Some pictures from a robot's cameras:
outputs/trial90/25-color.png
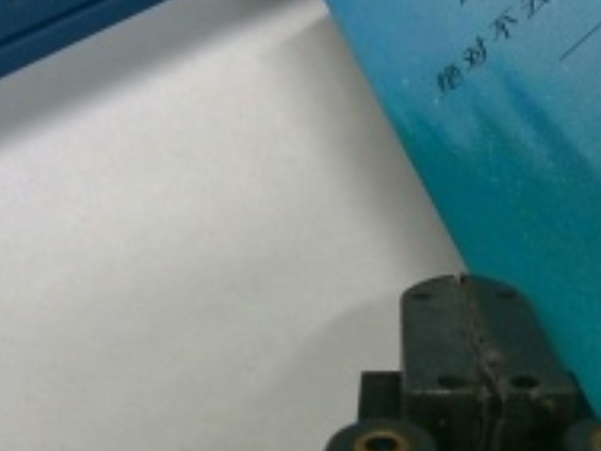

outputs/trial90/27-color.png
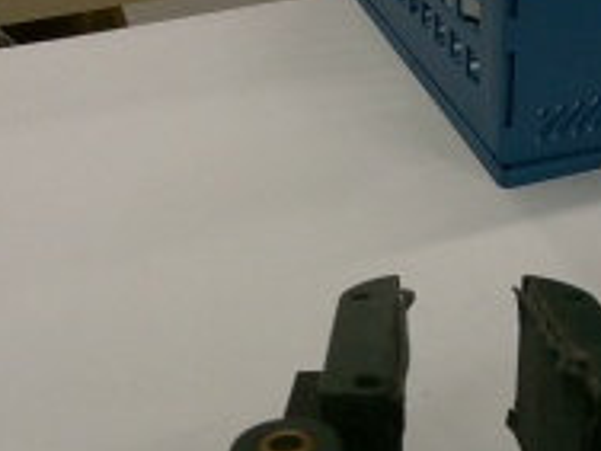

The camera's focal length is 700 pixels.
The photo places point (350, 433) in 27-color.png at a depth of 7 cm.
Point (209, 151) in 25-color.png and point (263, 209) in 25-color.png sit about 2 cm from each other.
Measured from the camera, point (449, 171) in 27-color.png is 25 cm away.
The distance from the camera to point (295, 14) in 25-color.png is 16 cm.
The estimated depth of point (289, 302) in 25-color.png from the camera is 13 cm.
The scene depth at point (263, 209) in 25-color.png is 14 cm.
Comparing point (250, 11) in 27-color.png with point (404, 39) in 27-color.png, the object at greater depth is point (250, 11) in 27-color.png.
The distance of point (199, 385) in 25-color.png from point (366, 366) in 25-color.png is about 3 cm.
